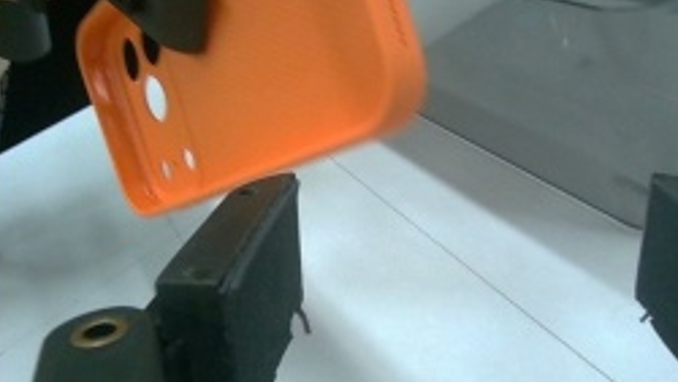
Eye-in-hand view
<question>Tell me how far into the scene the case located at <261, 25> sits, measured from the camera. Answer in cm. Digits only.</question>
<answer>15.9</answer>
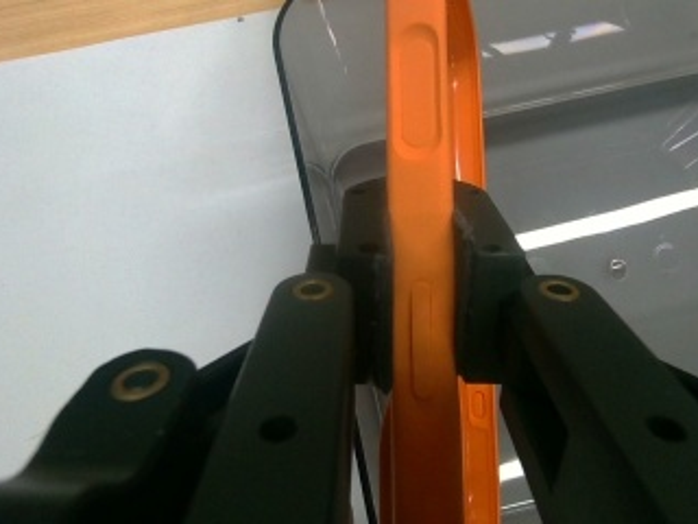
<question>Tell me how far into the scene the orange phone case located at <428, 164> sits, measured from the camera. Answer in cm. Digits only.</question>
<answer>9.4</answer>
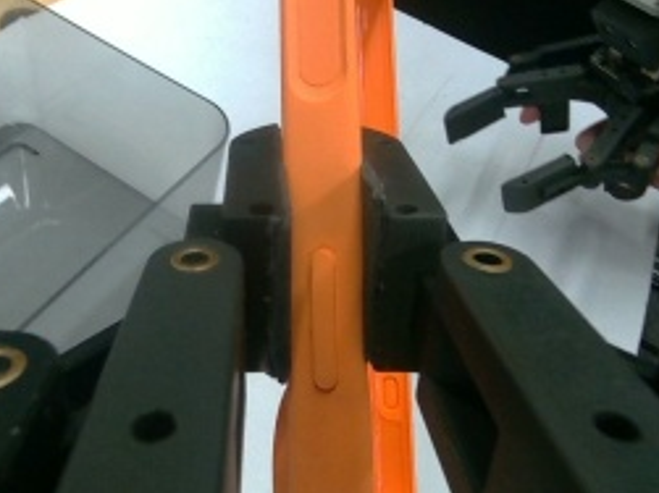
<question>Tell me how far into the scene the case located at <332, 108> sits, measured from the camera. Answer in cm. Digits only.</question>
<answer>9.7</answer>
